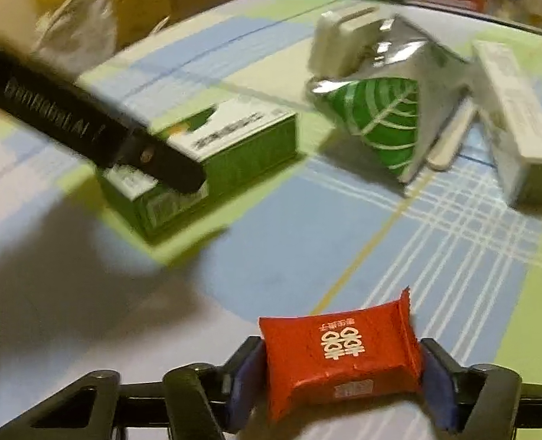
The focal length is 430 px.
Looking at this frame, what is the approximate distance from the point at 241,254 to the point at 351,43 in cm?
20.0

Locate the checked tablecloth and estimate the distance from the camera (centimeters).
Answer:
(460,248), 20.1 centimeters

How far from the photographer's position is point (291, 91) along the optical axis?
35.3 cm

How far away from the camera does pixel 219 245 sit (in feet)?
0.731

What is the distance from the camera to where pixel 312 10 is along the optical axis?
20.93 inches

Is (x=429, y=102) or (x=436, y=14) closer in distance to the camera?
(x=429, y=102)

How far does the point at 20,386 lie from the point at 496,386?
191 mm

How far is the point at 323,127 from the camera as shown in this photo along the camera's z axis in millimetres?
302

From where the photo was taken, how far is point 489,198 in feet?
0.742

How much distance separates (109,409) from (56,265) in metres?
0.178

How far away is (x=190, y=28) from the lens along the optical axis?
52.8 cm

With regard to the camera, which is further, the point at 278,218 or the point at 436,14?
the point at 436,14

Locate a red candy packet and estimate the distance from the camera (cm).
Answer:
(342, 354), 12.8 cm

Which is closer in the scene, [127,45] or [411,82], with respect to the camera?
[411,82]

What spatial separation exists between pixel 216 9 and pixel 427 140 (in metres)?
0.447

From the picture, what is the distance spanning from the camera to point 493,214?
8.50 inches

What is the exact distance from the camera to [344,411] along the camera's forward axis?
0.145 meters

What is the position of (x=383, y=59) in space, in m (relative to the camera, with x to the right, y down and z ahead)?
(0.082, -0.122, 0.312)

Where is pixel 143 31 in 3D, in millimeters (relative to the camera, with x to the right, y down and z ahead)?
(-382, -539, 1161)
